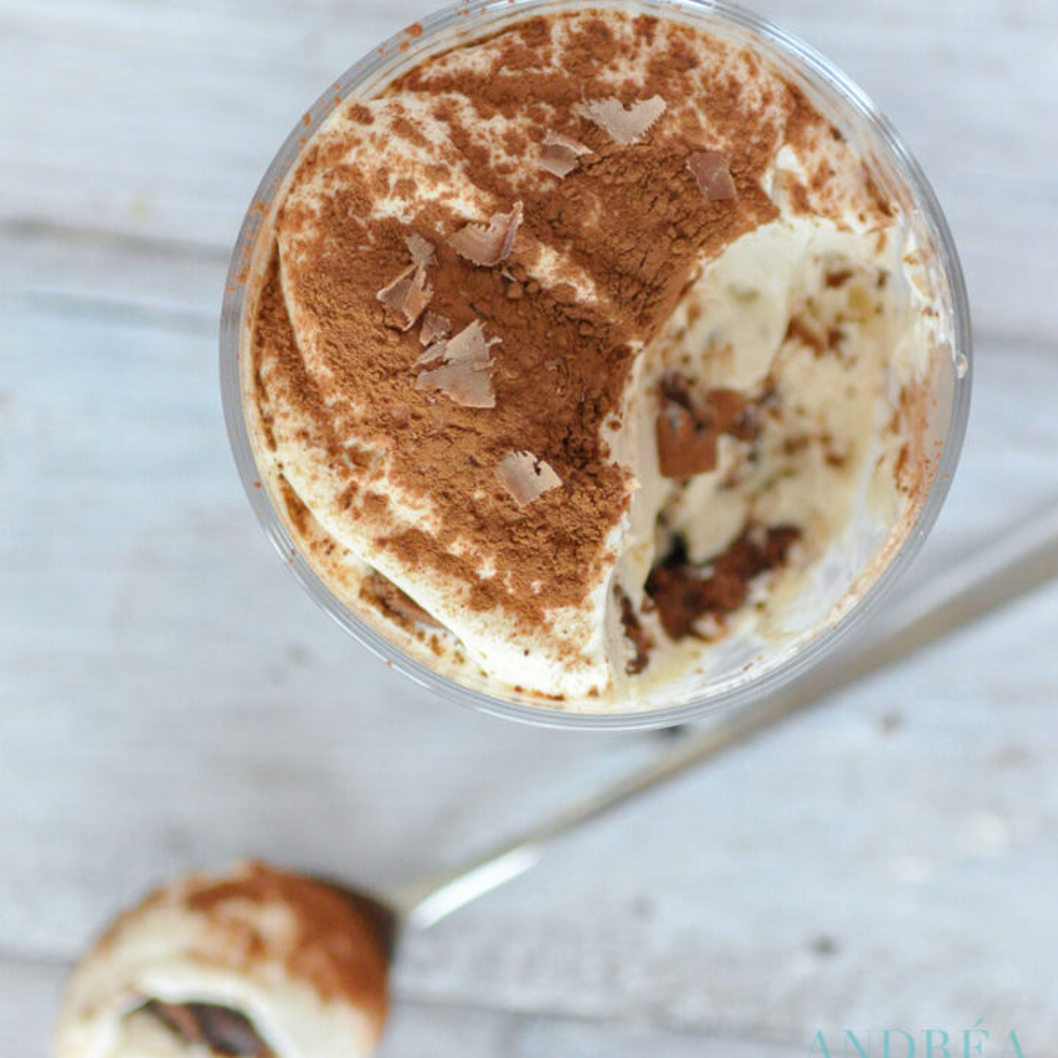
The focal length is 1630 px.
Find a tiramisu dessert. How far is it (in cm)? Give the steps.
Location: (589, 356)
Edge pixels: (372, 620), (807, 97)
Apparent size = sqrt((807 - 372)**2 + (620 - 97)**2) = 680 px
Physical size ~ 7.0 cm
Depth = focal length * physical size / apparent size = 1630 * 7.0 / 680 = 16.8 cm
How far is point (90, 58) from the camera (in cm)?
20.4
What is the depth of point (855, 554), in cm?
18.5
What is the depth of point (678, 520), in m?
0.189
